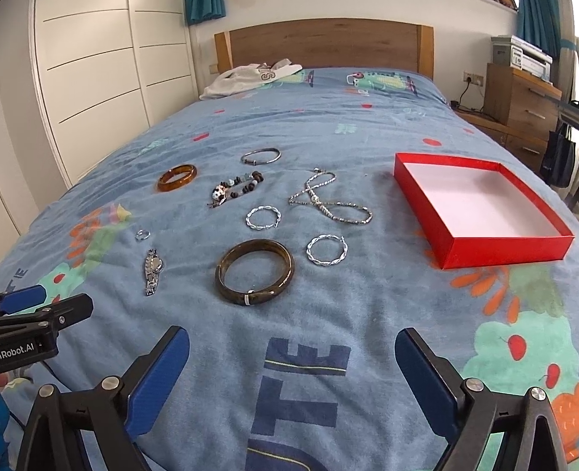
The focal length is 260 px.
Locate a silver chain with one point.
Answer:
[314,198]

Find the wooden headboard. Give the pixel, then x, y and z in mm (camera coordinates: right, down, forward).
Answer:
(324, 43), at (234, -1339, 1433)

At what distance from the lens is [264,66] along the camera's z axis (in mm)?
1364

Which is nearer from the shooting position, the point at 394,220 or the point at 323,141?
the point at 394,220

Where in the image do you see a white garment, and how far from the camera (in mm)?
(251,78), 1323 mm

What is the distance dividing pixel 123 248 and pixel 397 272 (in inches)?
12.93

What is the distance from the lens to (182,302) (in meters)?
0.218

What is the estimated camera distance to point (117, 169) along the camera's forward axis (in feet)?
1.838

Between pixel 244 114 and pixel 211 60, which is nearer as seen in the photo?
pixel 244 114

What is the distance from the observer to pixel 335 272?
8.94 inches

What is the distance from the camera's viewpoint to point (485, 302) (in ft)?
0.582

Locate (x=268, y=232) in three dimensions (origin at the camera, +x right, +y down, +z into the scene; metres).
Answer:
(-0.022, -0.004, 0.281)

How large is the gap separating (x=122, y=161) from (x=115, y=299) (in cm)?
56.2

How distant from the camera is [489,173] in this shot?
33.4 cm

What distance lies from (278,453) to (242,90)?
153.9cm

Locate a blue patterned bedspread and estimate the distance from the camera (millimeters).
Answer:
[370, 314], 192 millimeters

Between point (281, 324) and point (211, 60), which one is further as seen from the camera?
point (211, 60)

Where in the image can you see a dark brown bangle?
(255,276)

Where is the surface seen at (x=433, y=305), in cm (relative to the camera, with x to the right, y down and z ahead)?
(12.0, 5.6, 18.8)

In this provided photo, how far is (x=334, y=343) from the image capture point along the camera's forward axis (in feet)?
0.583

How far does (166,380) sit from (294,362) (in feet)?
0.365

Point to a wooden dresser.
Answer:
(522,103)

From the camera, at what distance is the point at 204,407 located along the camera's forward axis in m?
0.150
